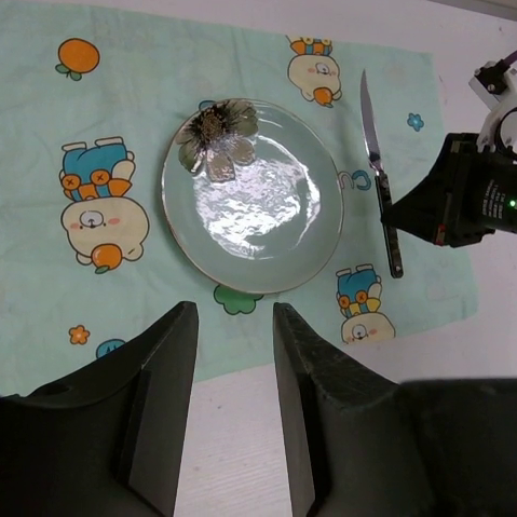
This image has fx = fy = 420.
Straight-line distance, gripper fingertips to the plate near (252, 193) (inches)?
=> 11.6 inches
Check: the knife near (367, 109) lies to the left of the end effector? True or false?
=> false
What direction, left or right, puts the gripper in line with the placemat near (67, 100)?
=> left
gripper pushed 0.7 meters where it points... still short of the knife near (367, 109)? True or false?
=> false
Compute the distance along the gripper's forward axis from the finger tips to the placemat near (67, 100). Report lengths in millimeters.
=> 266 millimeters
